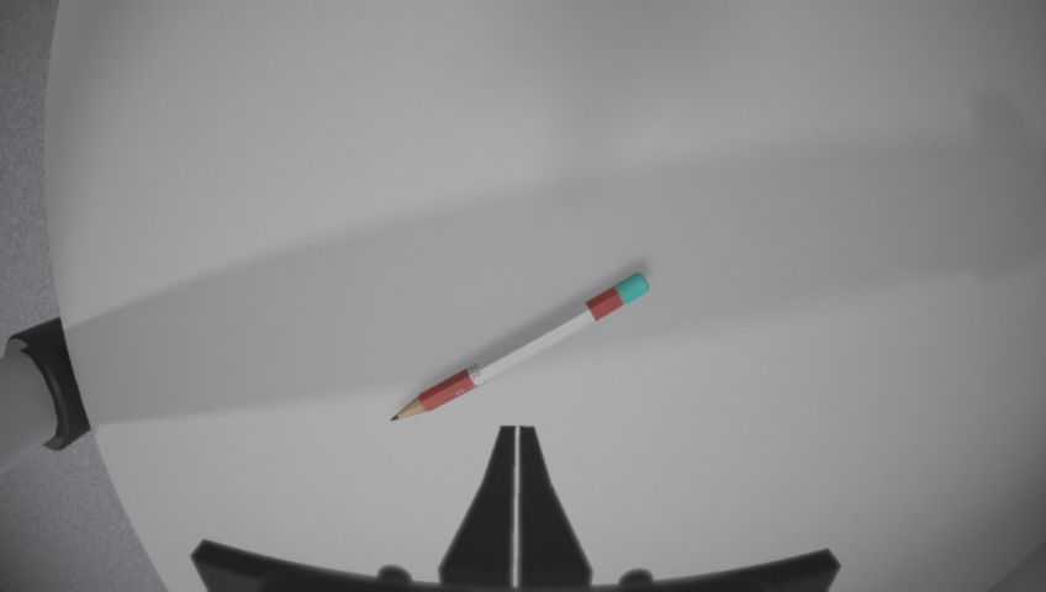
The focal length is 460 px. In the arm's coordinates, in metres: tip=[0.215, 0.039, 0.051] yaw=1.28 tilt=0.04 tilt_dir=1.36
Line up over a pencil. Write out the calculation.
Pencil: at (528, 345)
Where the gripper would land: (511, 344)
Gap right in the image ≈ 0.007 m
Gap up in the image ≈ 0.001 m
Image right, in the arm's axes = (cos(yaw), sin(yaw)) = (cos(1.28), sin(1.28)) = (0.287, 0.958)
Image up, in the arm's axes = (-sin(yaw), cos(yaw)) = (-0.958, 0.287)
Move = gap right · image right + gap up · image up = 0.007 · (0.287, 0.958) + 0.001 · (-0.958, 0.287) = (0.001, 0.007) m
Goal = tip + move = (0.215, 0.039) + (0.001, 0.007) = (0.216, 0.046) m
Length of the move = √(0.001² + 0.007²) = 0.007 m
Lined up already (within 0.02 m)? 0.007 < 0.02, so yes
